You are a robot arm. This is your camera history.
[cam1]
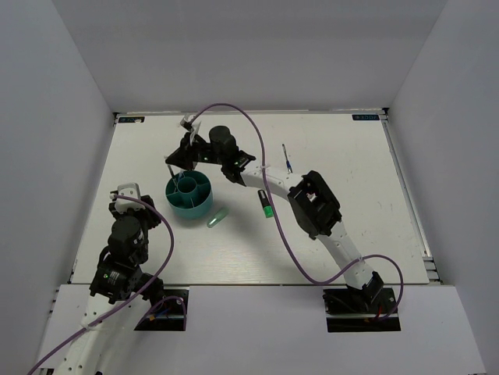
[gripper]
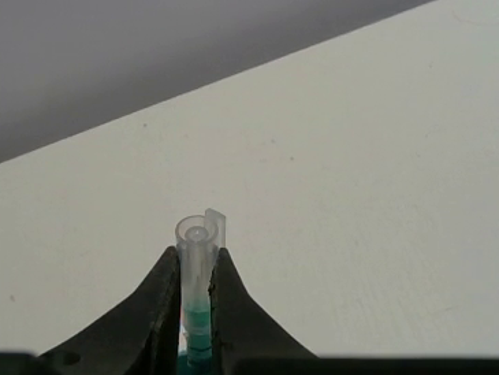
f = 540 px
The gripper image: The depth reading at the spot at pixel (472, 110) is 389 millimeters.
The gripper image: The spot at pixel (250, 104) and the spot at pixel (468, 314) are 237 millimeters apart.
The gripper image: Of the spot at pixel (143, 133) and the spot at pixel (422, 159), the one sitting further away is the spot at pixel (143, 133).
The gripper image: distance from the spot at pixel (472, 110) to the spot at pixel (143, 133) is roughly 263 millimeters
